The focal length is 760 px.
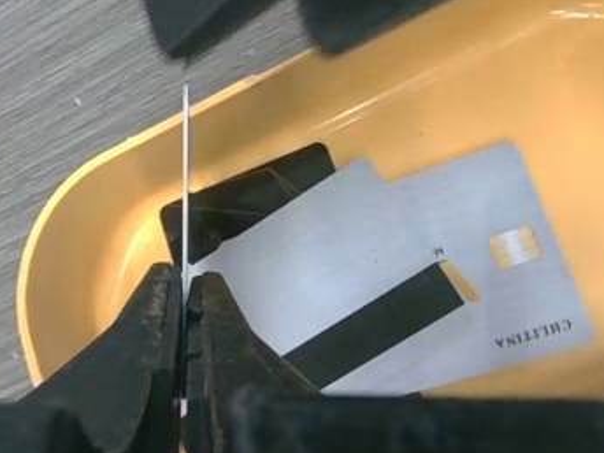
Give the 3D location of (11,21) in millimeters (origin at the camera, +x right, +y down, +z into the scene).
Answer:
(-103, -73, 256)

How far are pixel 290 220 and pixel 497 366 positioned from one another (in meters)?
0.065

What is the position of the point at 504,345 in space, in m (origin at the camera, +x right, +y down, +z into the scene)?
(0.049, 0.029, 0.197)

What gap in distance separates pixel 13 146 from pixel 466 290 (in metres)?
0.153

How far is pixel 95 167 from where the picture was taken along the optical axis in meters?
0.190

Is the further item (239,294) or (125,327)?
(239,294)

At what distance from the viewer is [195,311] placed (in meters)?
0.118

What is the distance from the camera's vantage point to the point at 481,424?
0.036m

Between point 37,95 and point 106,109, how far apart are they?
0.028m

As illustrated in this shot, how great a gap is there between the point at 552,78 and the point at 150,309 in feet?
0.445

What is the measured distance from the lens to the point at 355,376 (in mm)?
203

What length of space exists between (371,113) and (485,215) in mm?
42

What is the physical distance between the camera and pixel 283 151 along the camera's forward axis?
21.8cm

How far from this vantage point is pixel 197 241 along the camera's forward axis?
0.717ft

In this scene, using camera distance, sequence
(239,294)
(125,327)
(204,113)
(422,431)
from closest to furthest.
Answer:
(422,431) < (125,327) < (204,113) < (239,294)

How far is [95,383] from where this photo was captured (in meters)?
0.086

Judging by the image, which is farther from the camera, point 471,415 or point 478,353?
point 478,353

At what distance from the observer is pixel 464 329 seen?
0.654ft

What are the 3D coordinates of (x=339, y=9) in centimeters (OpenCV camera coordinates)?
(0.6, -3.5, 12.3)

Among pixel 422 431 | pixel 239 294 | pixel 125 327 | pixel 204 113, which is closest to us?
pixel 422 431

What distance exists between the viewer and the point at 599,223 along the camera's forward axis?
202 millimetres

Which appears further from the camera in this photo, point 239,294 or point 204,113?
point 239,294

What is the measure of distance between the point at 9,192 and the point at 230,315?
6.24 inches
